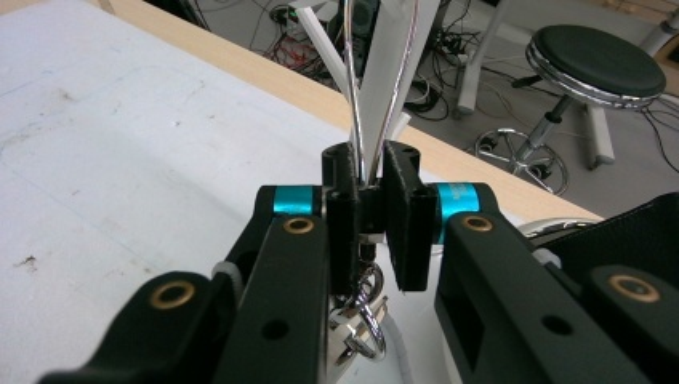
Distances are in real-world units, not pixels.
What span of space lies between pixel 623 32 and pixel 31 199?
6.800 ft

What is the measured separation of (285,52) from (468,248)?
1668 mm

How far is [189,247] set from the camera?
248 mm

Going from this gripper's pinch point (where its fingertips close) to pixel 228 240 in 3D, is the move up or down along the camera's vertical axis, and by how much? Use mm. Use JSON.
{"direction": "down", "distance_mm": 29}

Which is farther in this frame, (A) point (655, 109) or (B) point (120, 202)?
(A) point (655, 109)

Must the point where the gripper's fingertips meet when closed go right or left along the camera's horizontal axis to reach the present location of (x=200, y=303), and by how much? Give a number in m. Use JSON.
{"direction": "left", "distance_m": 0.031}

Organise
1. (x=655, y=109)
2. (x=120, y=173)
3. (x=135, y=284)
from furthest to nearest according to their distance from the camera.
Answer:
(x=655, y=109) → (x=120, y=173) → (x=135, y=284)

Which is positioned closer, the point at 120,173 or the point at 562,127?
the point at 120,173

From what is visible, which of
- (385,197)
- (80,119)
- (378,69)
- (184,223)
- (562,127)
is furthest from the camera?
(562,127)

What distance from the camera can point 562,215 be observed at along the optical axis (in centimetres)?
31.8

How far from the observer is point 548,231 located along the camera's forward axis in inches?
6.86

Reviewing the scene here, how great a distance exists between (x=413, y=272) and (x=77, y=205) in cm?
26.9

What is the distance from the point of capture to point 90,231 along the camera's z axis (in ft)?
0.805

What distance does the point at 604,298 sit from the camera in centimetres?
5.7

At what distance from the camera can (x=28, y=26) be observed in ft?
1.269

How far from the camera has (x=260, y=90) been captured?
0.371 meters

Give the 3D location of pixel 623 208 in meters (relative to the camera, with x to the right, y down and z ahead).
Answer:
(1.090, 0.066, 1.322)

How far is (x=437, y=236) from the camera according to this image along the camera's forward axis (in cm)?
9.2

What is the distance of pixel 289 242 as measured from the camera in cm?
7.1

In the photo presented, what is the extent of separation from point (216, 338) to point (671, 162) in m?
2.141

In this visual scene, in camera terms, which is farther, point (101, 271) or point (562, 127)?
point (562, 127)

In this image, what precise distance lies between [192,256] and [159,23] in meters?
0.353

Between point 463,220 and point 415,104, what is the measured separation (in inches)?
58.59

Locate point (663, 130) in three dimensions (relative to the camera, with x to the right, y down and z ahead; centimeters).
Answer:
(161.6, -30.5, 172.2)

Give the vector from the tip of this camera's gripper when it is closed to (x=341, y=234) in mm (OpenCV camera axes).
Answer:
(-8, 5, -22)

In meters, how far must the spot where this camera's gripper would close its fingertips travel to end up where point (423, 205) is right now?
0.028

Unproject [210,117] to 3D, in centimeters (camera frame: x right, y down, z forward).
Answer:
(-12.3, -7.1, 33.3)
